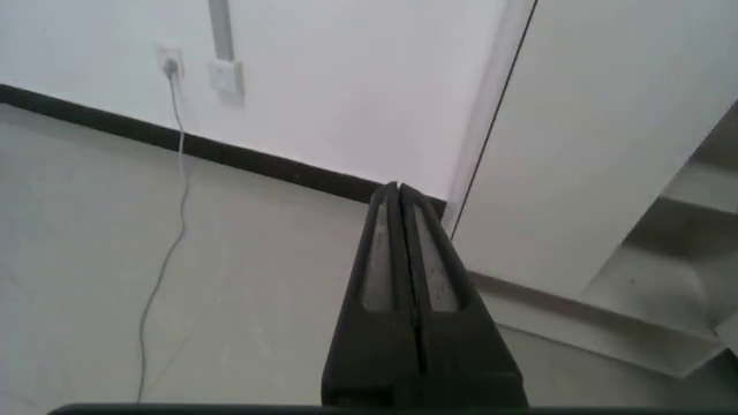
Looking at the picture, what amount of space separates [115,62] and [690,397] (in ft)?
5.220

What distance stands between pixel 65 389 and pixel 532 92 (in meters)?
0.928

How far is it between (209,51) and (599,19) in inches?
33.04

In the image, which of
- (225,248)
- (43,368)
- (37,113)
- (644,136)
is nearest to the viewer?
(644,136)

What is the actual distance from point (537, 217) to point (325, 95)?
566mm

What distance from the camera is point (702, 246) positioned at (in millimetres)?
799

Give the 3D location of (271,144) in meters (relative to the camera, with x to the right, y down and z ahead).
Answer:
(-0.262, -0.192, 1.045)

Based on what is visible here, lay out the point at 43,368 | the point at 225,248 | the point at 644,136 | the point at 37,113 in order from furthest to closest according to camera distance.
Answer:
the point at 37,113
the point at 225,248
the point at 43,368
the point at 644,136

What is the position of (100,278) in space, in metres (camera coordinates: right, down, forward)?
(-0.590, 0.145, 0.829)

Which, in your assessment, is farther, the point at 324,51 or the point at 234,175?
the point at 234,175

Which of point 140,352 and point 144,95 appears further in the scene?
point 144,95

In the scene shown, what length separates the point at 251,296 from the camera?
2.733 feet

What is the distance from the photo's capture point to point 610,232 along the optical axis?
62.4 cm

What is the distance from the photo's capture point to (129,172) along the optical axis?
1.065 m

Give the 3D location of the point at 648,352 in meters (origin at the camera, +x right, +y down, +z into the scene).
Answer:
(0.641, 0.313, 0.832)

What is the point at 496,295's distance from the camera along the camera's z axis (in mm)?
876

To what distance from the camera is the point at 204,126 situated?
1067 mm

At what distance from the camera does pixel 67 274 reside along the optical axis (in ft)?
2.719

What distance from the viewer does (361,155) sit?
39.07 inches

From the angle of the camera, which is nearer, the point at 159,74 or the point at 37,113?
the point at 159,74

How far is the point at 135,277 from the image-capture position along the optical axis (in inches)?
33.05

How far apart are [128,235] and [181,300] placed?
251 mm

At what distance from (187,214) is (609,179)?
934mm
